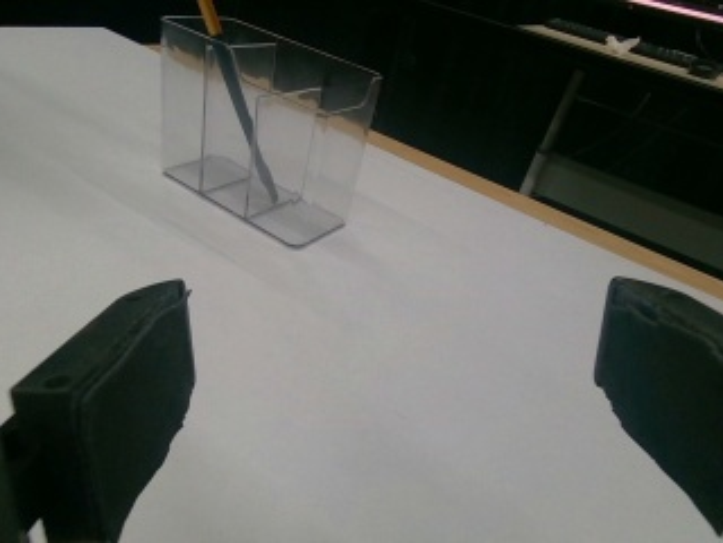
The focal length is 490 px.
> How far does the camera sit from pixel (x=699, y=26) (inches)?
51 inches
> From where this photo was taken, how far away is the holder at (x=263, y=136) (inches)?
11 inches
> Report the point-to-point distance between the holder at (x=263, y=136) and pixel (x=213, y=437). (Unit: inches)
7 inches
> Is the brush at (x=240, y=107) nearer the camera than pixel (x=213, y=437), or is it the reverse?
pixel (x=213, y=437)
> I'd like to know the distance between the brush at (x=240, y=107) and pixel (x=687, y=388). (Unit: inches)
10 inches
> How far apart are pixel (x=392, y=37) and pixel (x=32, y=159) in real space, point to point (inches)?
58 inches
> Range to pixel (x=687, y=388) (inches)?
3 inches
